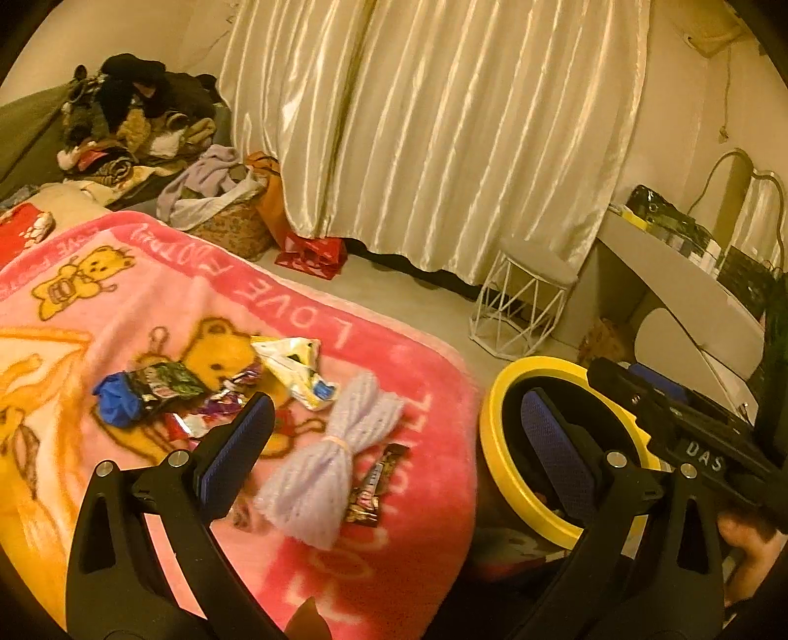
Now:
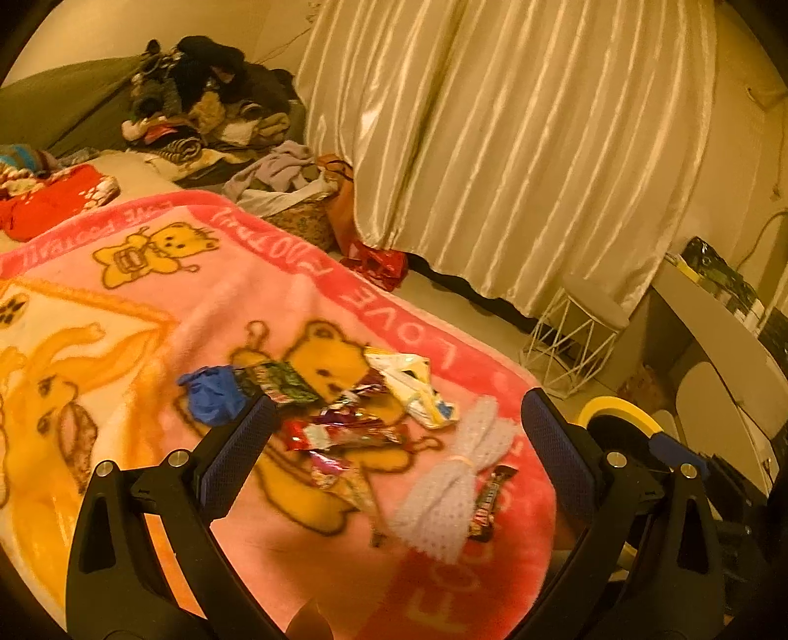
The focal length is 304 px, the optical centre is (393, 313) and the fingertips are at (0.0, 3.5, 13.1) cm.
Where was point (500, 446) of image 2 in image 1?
[380, 423]
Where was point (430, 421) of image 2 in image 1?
[308, 403]
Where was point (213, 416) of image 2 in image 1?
[114, 417]
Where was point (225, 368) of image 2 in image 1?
[121, 373]
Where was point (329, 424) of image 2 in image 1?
[207, 414]
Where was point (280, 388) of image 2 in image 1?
[170, 385]
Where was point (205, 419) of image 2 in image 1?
[108, 420]
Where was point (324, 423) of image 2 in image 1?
[203, 413]
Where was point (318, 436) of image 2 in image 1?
[196, 425]
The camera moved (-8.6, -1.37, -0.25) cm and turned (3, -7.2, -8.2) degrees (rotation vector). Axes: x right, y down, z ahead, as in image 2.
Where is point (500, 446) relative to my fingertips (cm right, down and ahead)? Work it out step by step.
In image 1: (380, 423)
Lens distortion: too large to triangulate
Depth by eye ≈ 23.0 cm
Right of the camera ≈ 9.1 cm
Down from the camera ≈ 11.3 cm
From the fingertips = (right, down, depth) − fingertips = (9.1, 11.3, 23.0) − (0.0, 3.5, 13.1) = (9.1, 7.8, 9.9) cm
Is that point where the fingertips would close? no
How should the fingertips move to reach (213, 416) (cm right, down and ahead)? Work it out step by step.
In image 1: (114, 417)
Lens distortion: too large to triangulate
Depth by eye ≈ 18.1 cm
Right of the camera ≈ -13.0 cm
Down from the camera ≈ 7.4 cm
From the fingertips = (right, down, depth) − fingertips = (-13.0, 7.4, 18.1) − (0.0, 3.5, 13.1) = (-13.0, 3.9, 5.0) cm
Is that point where the fingertips would close? no
